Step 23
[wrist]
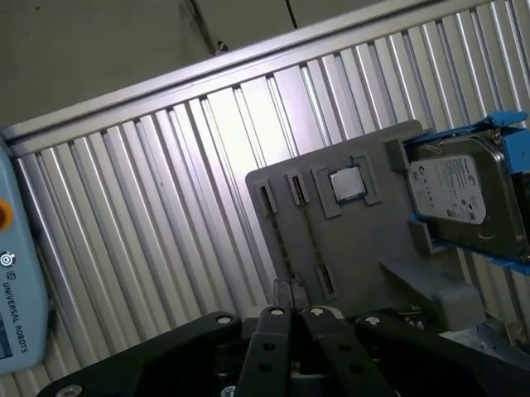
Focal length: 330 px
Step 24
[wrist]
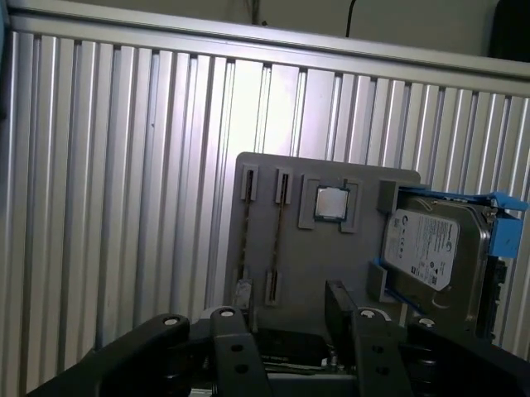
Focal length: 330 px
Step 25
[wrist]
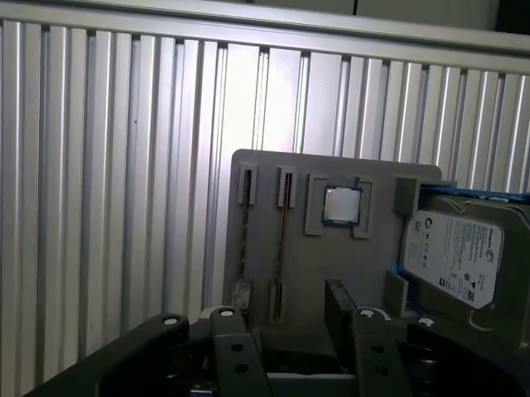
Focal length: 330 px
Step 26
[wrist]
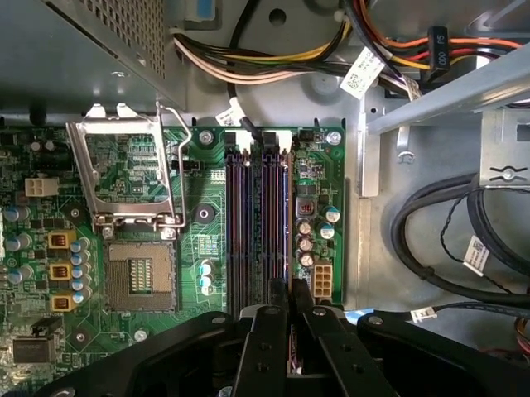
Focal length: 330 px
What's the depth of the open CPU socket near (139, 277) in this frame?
7.5 inches
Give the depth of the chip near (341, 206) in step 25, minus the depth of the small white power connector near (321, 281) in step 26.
4.8 inches
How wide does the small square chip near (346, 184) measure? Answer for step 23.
1.3 inches
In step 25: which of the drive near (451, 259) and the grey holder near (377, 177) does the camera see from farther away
The grey holder
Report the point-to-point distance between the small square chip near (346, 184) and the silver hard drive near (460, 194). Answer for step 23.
4.4 inches
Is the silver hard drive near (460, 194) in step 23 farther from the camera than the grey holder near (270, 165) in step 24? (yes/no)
No
